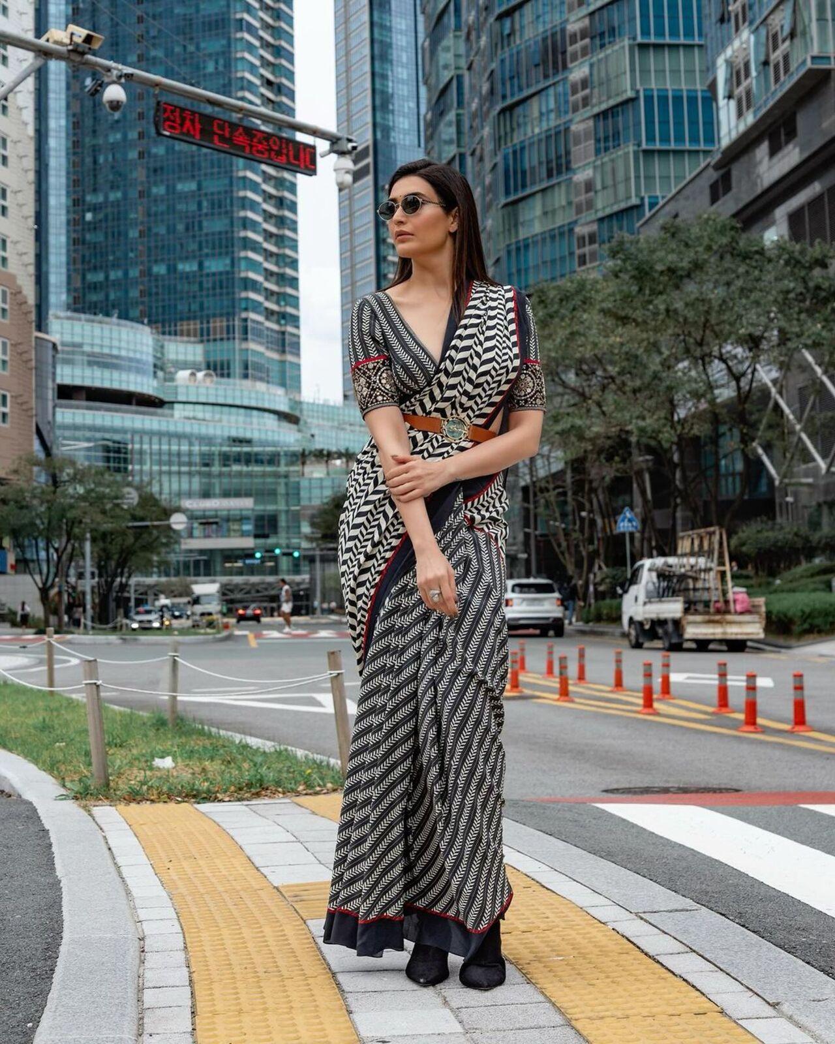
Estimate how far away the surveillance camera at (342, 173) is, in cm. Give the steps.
Endpoints: (341, 154), (346, 190)
True span ≈ 40.1 cm
Apparent span = √((346 - 341)² + (190 - 154)²) = 36 px
Focal length ≈ 1340 px
Depth = focal length × true span / apparent span = 1340 × 40.1 / 36 = 1492.6 cm
